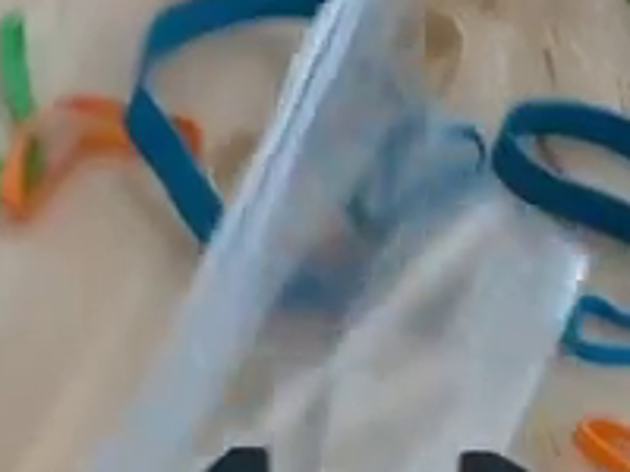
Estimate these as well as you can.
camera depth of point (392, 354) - 28 cm
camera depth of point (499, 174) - 36 cm
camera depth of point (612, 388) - 30 cm
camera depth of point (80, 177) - 30 cm
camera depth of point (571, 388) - 29 cm
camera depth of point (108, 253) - 28 cm
